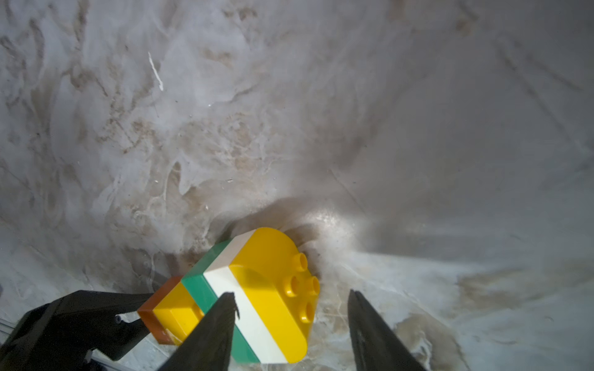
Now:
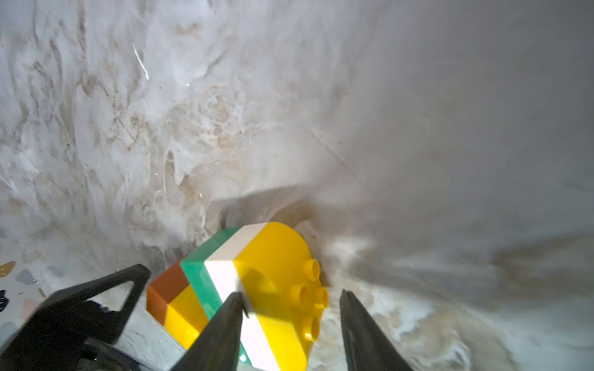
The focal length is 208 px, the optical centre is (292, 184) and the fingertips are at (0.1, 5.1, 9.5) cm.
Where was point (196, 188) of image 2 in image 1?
[203, 200]
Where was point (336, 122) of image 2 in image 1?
[353, 165]
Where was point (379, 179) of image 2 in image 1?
[382, 215]
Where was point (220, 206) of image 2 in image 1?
[227, 220]
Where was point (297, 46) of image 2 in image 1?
[328, 98]
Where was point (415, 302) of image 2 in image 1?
[396, 310]
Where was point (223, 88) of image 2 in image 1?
[248, 117]
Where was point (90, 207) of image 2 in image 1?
[59, 202]
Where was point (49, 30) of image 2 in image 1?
[32, 8]
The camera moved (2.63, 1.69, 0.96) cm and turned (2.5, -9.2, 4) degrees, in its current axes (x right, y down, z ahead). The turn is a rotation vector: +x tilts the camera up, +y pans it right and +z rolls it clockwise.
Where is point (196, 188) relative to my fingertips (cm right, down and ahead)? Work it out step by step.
Match in image 1: (203, 200)
Lens distortion: small
Without the rotation = (203, 200) rotated by (-2.5, 9.2, -4) degrees = (241, 213)
Shift in x = 241 - 196 = 45 px
Pixels from centre = 241 - 292 = -51 px
Depth = (focal length * move right - pixels from centre * move ahead) / shift = (208 * 2.63 - (-51) * 0.96) / 45 = (547.04 - (-48.96)) / 45 = 596 / 45 = 13.2 cm
Right of the camera = (x - centre x) * depth / focal length = (196 - 292) * 13.2 / 208 = -6.1 cm
Down from the camera = (y - centre y) * depth / focal length = (188 - 184) * 13.2 / 208 = 0.3 cm
From the fingertips = (right, down, depth) - fingertips = (-6.1, 0.3, 13.2) - (0.1, 5.1, 9.5) = (-6.2, -4.8, 3.7) cm
Between the fingers? no
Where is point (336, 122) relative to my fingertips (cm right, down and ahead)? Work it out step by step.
Match in image 1: (353, 165)
Lens distortion: small
Without the rotation = (353, 165) rotated by (-2.5, 9.2, -4) degrees = (390, 168)
Shift in x = 390 - 336 = 54 px
Pixels from centre = 390 - 292 = 98 px
Depth = (focal length * move right - pixels from centre * move ahead) / shift = (208 * 2.63 - 98 * 0.96) / 54 = (547.04 - 94.08) / 54 = 452.96 / 54 = 8.4 cm
Right of the camera ≈ 1.8 cm
Down from the camera ≈ -2.3 cm
From the fingertips = (right, down, depth) - fingertips = (1.8, -2.3, 8.4) - (0.1, 5.1, 9.5) = (1.7, -7.4, -1.1) cm
Between the fingers? no
